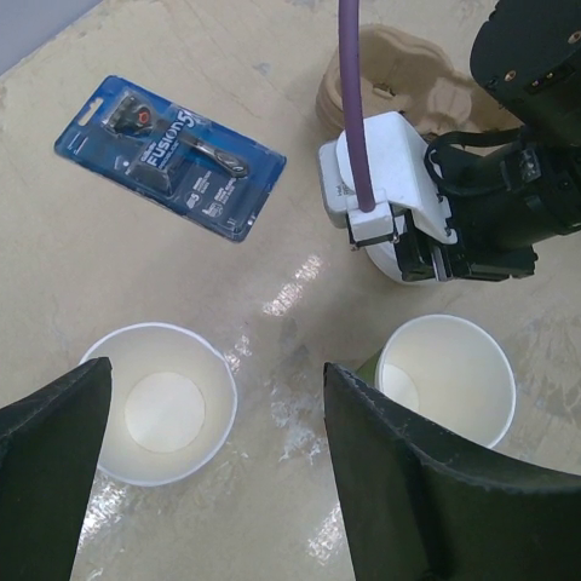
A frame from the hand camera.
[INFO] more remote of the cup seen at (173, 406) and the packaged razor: The packaged razor
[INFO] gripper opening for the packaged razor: 8.8 centimetres
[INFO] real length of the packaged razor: 19.8 centimetres
